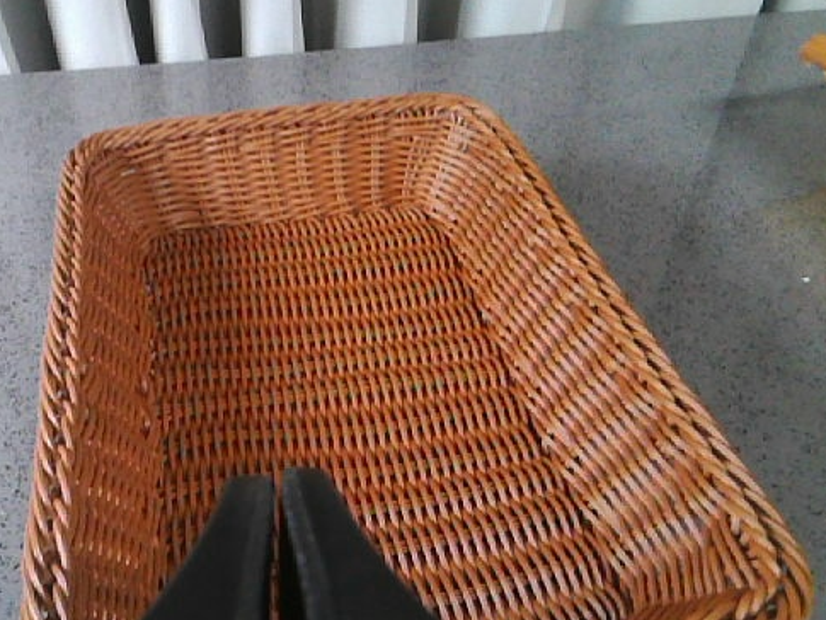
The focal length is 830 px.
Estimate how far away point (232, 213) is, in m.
0.484
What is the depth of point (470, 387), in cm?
38.7
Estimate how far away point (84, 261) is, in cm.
38.8
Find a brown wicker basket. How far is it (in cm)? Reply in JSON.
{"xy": [89, 283], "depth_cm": 38.5}
